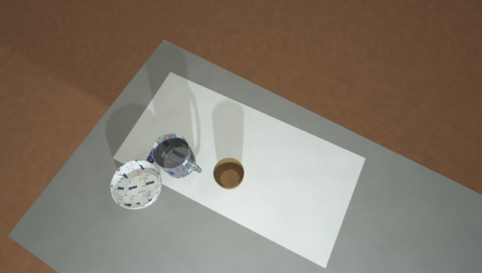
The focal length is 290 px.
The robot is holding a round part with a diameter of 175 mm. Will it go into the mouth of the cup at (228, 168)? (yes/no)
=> no
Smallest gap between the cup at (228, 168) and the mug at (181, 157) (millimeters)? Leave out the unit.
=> 36
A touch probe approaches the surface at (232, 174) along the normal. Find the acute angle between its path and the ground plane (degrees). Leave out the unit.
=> 90
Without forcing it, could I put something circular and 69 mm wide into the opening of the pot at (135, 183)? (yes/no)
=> yes
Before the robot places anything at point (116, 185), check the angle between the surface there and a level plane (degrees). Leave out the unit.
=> 79
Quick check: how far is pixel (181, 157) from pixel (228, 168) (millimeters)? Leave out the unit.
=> 149
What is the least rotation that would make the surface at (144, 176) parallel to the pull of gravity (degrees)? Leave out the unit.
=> 88
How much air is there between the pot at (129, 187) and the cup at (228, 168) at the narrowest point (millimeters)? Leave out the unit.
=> 144
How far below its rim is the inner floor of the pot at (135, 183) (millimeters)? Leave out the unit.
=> 72
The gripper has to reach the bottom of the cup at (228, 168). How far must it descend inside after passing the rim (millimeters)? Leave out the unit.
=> 75
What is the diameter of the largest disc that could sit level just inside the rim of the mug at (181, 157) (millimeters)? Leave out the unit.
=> 96
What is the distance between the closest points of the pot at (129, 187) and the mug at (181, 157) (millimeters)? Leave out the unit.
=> 11
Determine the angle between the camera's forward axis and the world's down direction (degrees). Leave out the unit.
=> 20
